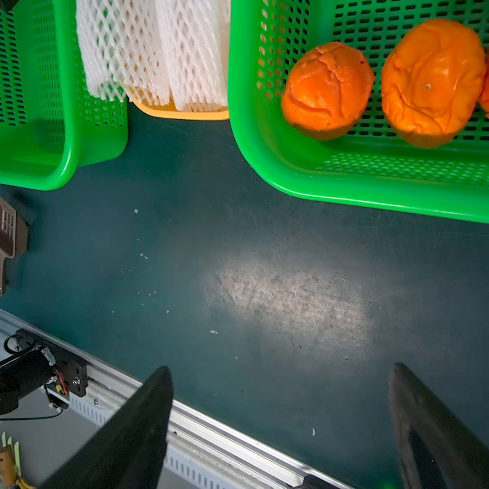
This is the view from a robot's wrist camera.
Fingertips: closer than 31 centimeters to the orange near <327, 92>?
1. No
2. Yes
2
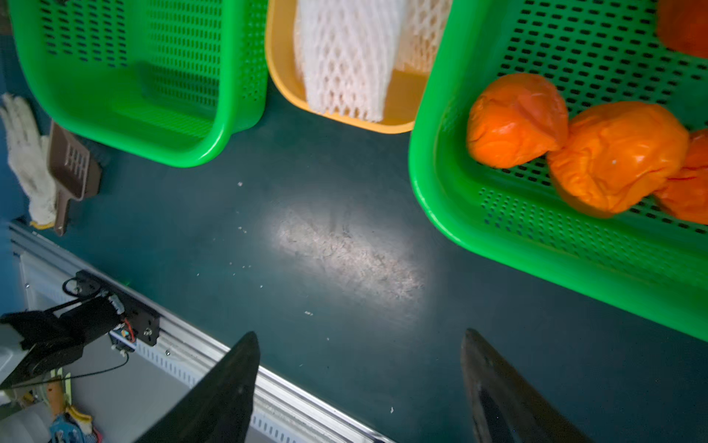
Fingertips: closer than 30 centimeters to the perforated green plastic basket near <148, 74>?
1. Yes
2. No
2
